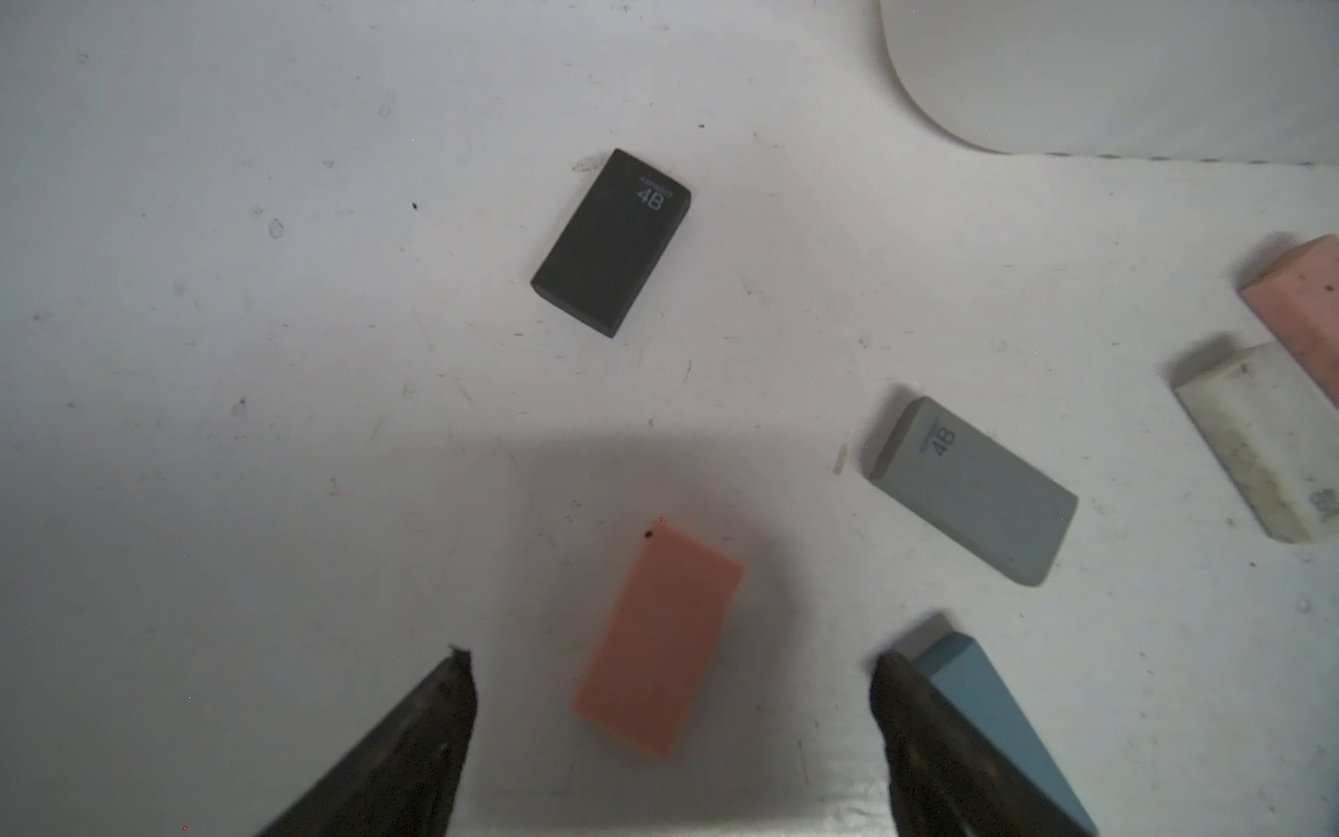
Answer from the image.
In reality, the salmon eraser near <659, 638> is 2.5 centimetres wide.
